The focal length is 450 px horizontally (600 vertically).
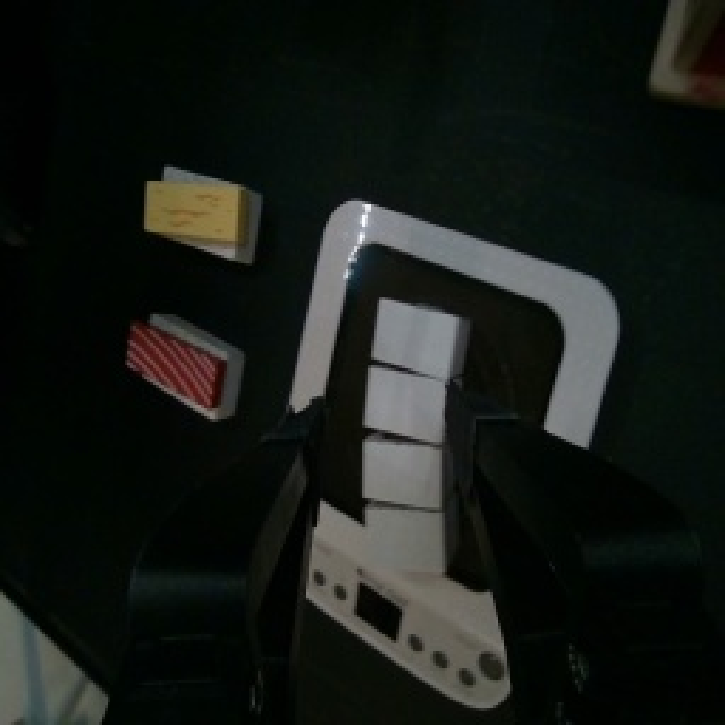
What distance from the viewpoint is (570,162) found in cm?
22.7

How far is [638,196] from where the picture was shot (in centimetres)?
21.6

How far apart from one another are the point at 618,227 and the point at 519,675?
184 millimetres

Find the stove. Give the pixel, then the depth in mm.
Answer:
(553,327), 217 mm

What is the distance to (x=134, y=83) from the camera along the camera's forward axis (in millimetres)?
348

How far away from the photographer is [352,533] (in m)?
0.254

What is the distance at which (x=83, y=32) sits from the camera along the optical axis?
36.9 cm

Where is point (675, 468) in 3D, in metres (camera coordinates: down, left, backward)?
(0.039, -0.154, -0.216)

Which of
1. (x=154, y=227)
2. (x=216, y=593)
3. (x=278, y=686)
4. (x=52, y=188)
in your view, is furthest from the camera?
(x=52, y=188)

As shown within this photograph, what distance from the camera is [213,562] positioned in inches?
2.88

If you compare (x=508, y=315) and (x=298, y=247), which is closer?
(x=508, y=315)

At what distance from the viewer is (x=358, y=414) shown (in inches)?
9.99

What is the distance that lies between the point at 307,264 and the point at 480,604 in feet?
0.597

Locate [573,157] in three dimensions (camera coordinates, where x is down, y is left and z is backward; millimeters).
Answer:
(-80, -109, -227)

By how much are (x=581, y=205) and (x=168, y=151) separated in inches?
11.32

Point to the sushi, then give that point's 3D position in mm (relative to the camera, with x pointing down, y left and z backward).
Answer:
[412, 341], at (-8, -23, -205)

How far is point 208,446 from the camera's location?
12.82 inches

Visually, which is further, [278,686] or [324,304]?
[324,304]

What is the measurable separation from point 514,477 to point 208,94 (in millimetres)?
313
